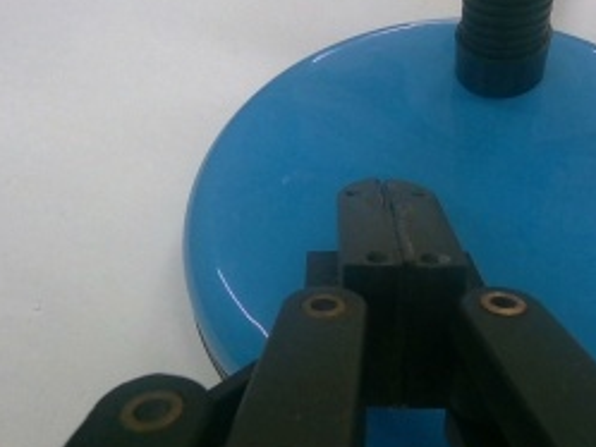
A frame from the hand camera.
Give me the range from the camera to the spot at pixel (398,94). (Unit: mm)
Roughly 144 mm.

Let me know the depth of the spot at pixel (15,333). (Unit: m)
Roughly 0.154 m.

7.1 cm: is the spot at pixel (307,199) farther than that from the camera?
Yes.

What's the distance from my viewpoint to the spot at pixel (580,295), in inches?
Roughly 4.0 in.

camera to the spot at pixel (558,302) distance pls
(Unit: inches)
Roughly 4.0 in.

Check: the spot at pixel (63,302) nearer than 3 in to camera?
No.

